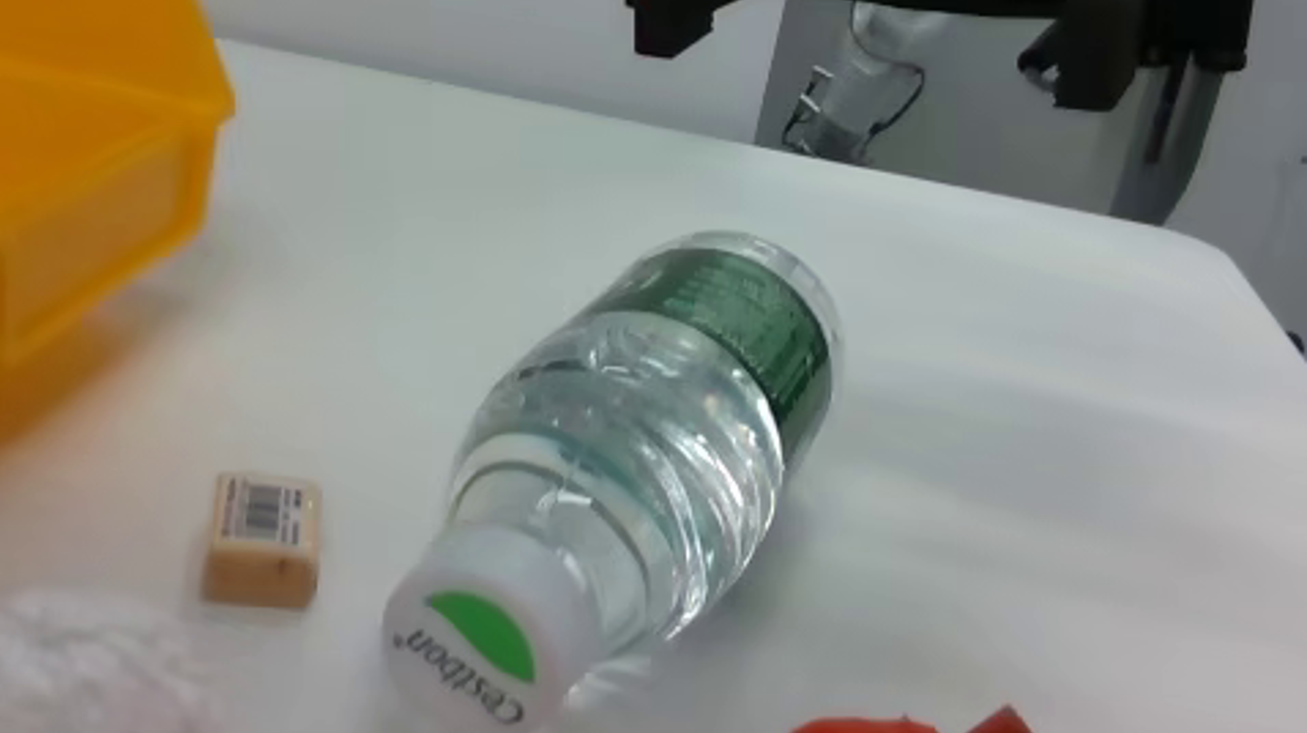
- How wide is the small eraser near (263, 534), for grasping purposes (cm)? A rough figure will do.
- 2 cm.
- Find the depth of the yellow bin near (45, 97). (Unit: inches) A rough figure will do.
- 18 in.
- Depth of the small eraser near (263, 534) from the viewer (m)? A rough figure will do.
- 0.33 m.
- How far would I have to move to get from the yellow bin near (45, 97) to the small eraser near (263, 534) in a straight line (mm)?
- 168 mm.
